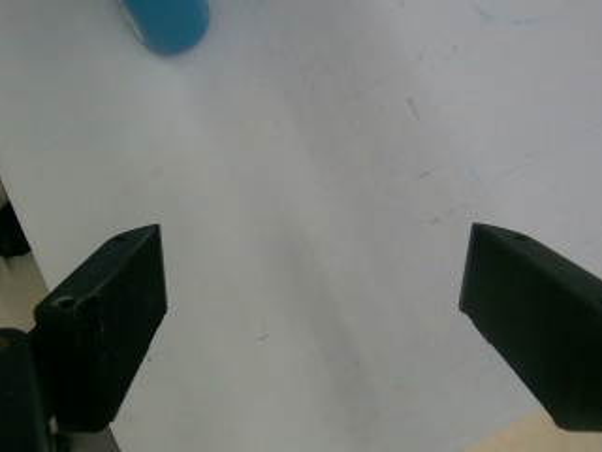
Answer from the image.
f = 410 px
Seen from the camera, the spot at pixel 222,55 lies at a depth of 241 mm.
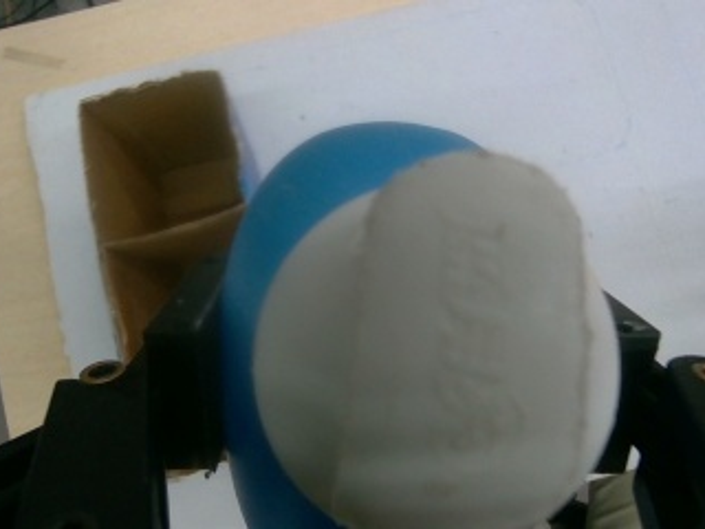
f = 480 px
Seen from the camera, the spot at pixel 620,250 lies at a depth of 479 mm.
